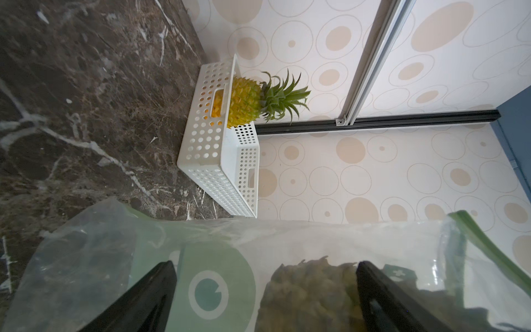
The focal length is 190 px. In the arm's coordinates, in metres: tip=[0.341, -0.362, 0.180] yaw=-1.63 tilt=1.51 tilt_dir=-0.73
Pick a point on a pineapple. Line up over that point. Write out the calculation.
Pineapple: pixel (257, 99)
Where the gripper would land: (263, 270)
Offset right in the image ≈ 0.186 m (measured in the arm's xy plane; from this camera angle, the point appears left of the landing spot)
Offset up in the image ≈ 0.282 m
Image right, in the arm's axes = (cos(yaw), sin(yaw)) = (cos(-1.63), sin(-1.63)) = (-0.059, -0.998)
Image up, in the arm's axes = (-sin(yaw), cos(yaw)) = (0.998, -0.059)
Move = offset right × image right + offset up × image up = 0.186 × (-0.059, -0.998) + 0.282 × (0.998, -0.059) = (0.270, -0.202) m
Target = tip + move = (0.341, -0.362) + (0.270, -0.202) = (0.611, -0.564) m
Distance to move = √(0.270² + (-0.202)²) = 0.337 m
Lined up before the move (within 0.02 m)? 0.337 ≥ 0.02, so no
